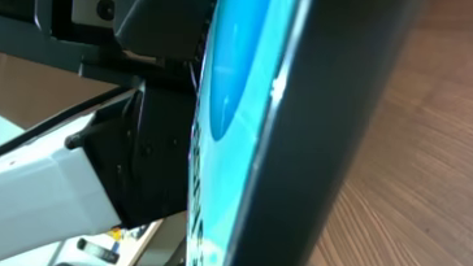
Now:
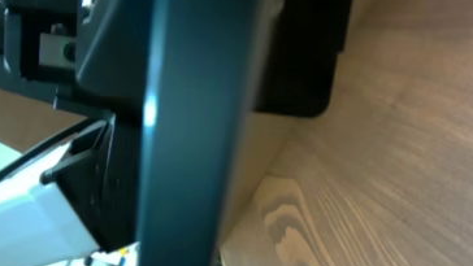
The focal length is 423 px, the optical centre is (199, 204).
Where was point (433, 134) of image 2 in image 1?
[463, 141]
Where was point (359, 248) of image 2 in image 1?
[374, 255]
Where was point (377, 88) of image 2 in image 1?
[402, 89]
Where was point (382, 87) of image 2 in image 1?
[408, 88]
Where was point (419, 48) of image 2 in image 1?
[451, 50]
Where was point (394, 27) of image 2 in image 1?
[424, 27]
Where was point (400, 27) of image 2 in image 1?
[431, 27]
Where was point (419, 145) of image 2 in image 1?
[446, 152]
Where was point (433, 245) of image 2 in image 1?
[458, 259]
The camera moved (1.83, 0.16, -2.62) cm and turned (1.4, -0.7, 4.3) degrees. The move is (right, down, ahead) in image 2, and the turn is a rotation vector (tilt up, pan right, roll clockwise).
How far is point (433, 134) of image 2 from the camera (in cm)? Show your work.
Same point in image 1: (463, 141)
Lens distortion: small
Without the rotation = (463, 141) rotated by (-1.4, 0.7, -4.3) degrees = (464, 131)
Disparity in x = 464 − 433 = 31 px
Pixels from centre = 464 − 199 = 265 px
Depth = (focal length × move right − pixels from centre × move ahead) ÷ disparity = (423 × 1.83 − 265 × (-2.62)) ÷ 31 = (774.09 − (-694.3)) ÷ 31 = 1468.39 ÷ 31 = 47.4 cm
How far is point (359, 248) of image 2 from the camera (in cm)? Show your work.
Same point in image 1: (374, 255)
Lens distortion: small
Without the rotation = (374, 255) rotated by (-1.4, 0.7, -4.3) degrees = (384, 252)
Disparity in x = 384 − 359 = 25 px
Pixels from centre = 384 − 199 = 185 px
Depth = (focal length × move right − pixels from centre × move ahead) ÷ disparity = (423 × 1.83 − 185 × (-2.62)) ÷ 25 = (774.09 − (-484.7)) ÷ 25 = 1258.79 ÷ 25 = 50.4 cm
